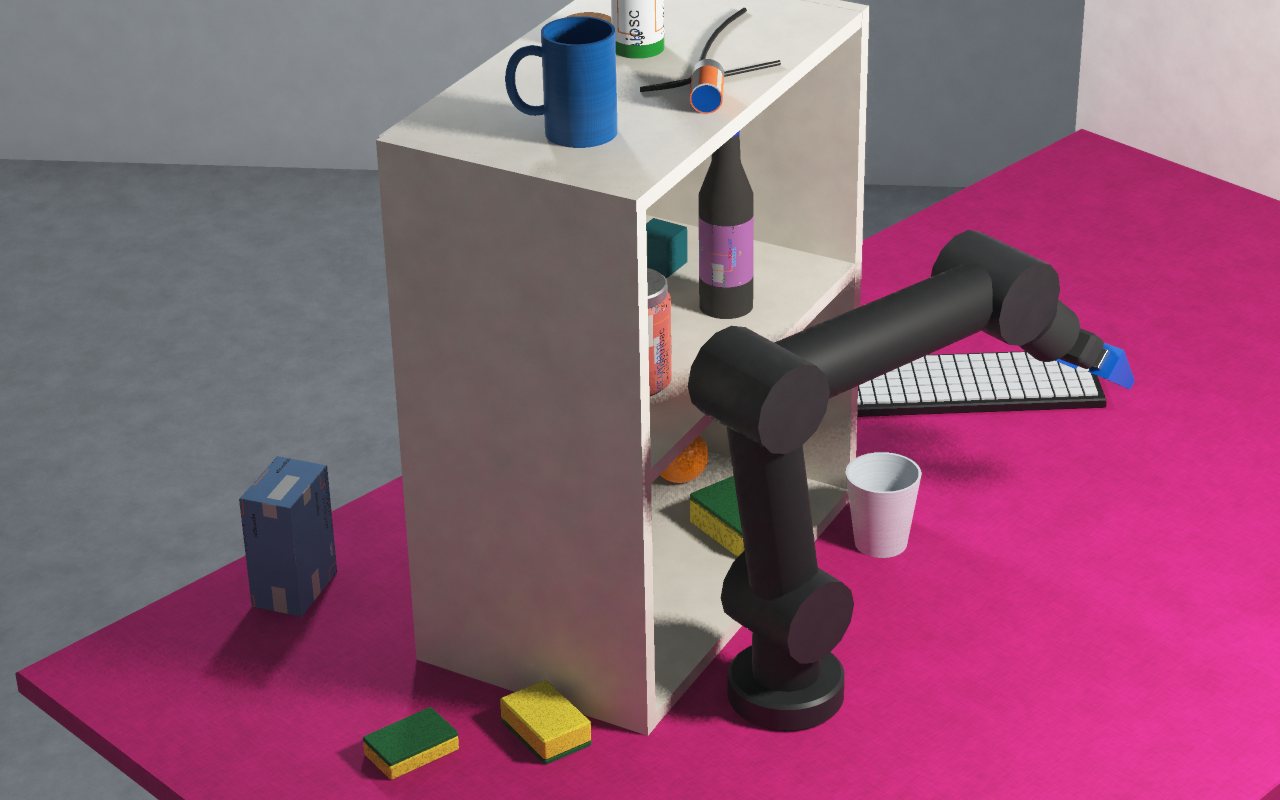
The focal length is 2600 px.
Of the block near (666, 246) and the spot at pixel (319, 457), the camera is farther from the spot at pixel (319, 457).
Taking depth into account, the spot at pixel (533, 684) and the box near (288, 535) are 0.3 m apart.
The range offset of the spot at pixel (3, 238) beyond the spot at pixel (641, 39) is 2.9 m.
The estimated depth of the bottle near (726, 236) from the camera is 2.8 m.
